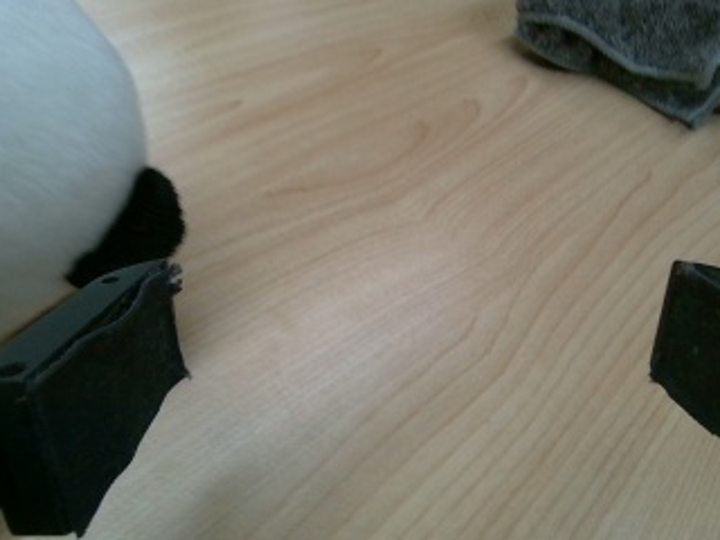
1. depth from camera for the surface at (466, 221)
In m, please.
0.228 m.
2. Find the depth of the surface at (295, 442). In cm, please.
15.7 cm.
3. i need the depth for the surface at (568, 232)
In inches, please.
9.3 in.
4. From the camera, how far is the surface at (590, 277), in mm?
222 mm.
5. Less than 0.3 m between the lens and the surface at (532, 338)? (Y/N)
Y.
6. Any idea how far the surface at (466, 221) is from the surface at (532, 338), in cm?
6.3 cm.
